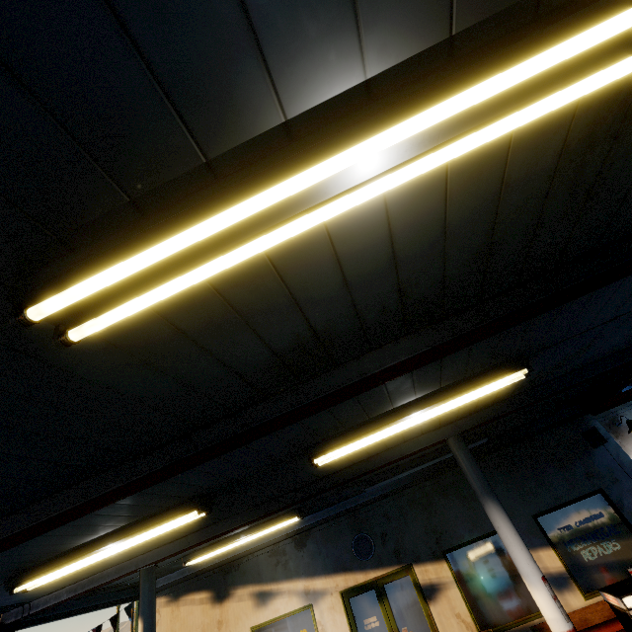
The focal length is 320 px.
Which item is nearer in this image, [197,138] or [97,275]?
[197,138]

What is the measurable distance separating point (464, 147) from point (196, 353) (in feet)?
5.89

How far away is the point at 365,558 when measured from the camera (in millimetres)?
8039

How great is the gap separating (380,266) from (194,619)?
1130 centimetres

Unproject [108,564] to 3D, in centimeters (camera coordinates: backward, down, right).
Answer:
(-577, 453, -380)

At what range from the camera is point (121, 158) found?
3.61ft

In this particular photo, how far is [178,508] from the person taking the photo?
14.0ft

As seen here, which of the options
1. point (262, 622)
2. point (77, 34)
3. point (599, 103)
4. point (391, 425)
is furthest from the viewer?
point (262, 622)

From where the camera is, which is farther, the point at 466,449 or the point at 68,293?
the point at 466,449

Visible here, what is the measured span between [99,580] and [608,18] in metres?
9.30

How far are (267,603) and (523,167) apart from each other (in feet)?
35.3

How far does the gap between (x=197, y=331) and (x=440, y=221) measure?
155cm

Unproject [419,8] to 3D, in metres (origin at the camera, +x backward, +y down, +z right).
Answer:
(-1.04, -1.01, 0.34)

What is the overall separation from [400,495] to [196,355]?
8532 mm

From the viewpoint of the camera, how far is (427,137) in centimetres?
126

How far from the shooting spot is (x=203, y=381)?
7.50 ft

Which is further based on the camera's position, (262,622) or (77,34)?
(262,622)

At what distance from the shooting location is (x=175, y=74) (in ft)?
3.21

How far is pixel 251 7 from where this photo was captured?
0.92 m

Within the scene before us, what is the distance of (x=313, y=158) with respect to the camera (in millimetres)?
1184

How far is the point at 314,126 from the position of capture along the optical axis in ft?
3.99

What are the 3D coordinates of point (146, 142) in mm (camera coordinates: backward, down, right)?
(-1088, -597, -583)

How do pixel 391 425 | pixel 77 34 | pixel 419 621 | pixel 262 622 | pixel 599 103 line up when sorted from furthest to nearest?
pixel 262 622
pixel 419 621
pixel 391 425
pixel 599 103
pixel 77 34
